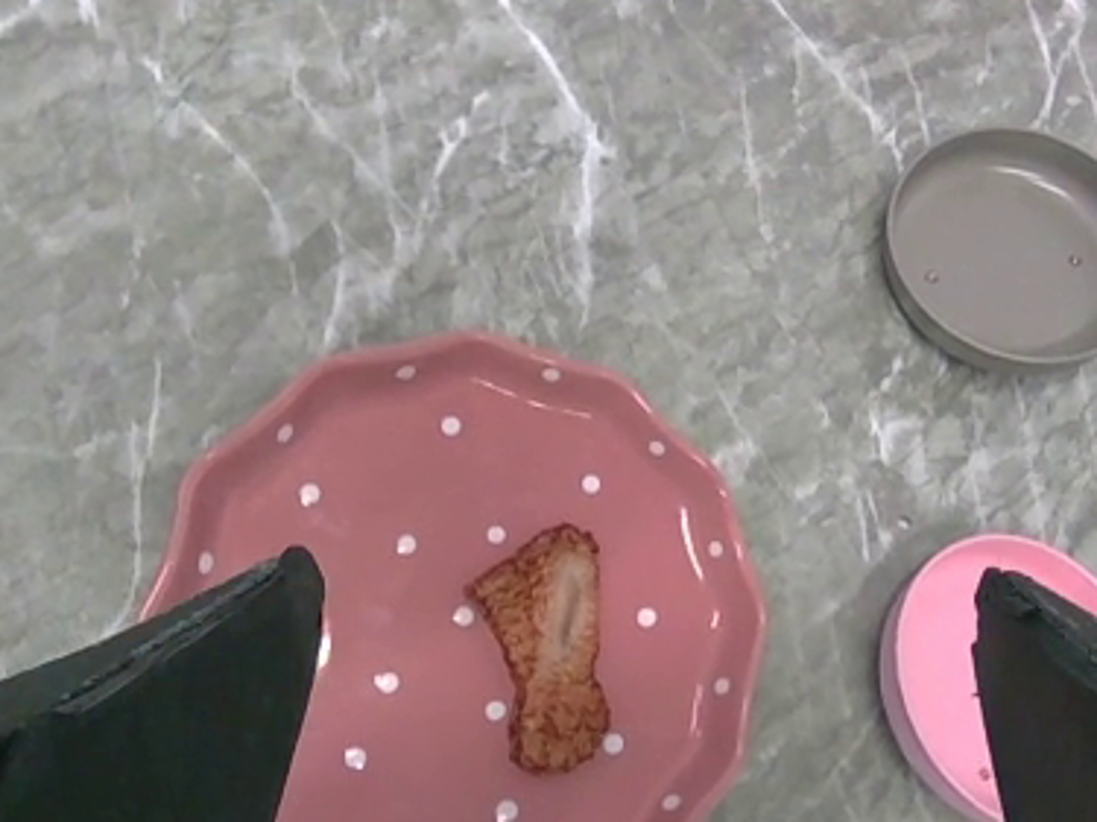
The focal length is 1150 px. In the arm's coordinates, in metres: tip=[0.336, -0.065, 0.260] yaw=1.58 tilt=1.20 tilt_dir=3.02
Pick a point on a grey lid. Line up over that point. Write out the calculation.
Grey lid: pixel (1016, 241)
Going straight down, the gripper lands at: (438, 714)
Offset right in the image ≈ 0.226 m
Offset up in the image ≈ 0.206 m
Image right, in the arm's axes = (cos(yaw), sin(yaw)) = (cos(1.58), sin(1.58)) = (-0.009, 1.000)
Image up, in the arm's axes = (-sin(yaw), cos(yaw)) = (-1.000, -0.009)
Move = offset right × image right + offset up × image up = 0.226 × (-0.009, 1.000) + 0.206 × (-1.000, -0.009) = (-0.208, 0.224) m
Goal = tip + move = (0.336, -0.065) + (-0.208, 0.224) = (0.128, 0.159) m
Length of the move = √((-0.208)² + 0.224²) = 0.306 m
Lined up to begin with (within 0.02 m)? 0.306 ≥ 0.02, so no
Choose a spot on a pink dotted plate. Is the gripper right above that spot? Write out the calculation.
Pink dotted plate: pixel (416, 460)
Going straight down, the gripper lands at: (438, 714)
Offset right in the image ≈ -0.014 m
Offset up in the image ≈ 0.082 m
Image right, in the arm's axes = (cos(yaw), sin(yaw)) = (cos(1.58), sin(1.58)) = (-0.009, 1.000)
Image up, in the arm's axes = (-sin(yaw), cos(yaw)) = (-1.000, -0.009)
Move = offset right × image right + offset up × image up = -0.014 × (-0.009, 1.000) + 0.082 × (-1.000, -0.009) = (-0.082, -0.015) m
Goal = tip + move = (0.336, -0.065) + (-0.082, -0.015) = (0.254, -0.080) m
Length of the move = √((-0.082)² + (-0.015)²) = 0.083 m
Lined up (within 0.02 m)? 0.083 ≥ 0.02, so no
